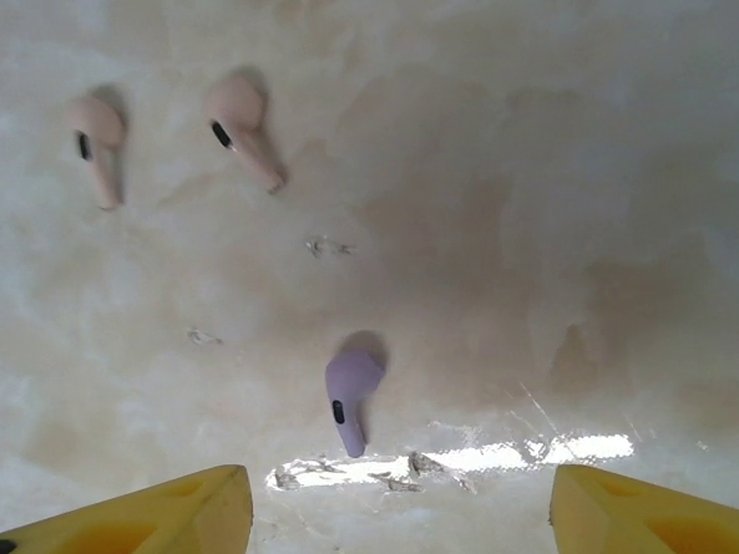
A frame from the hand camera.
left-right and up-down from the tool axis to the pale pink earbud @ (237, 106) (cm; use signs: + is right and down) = (-5, -6)
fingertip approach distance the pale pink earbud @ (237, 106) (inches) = 3
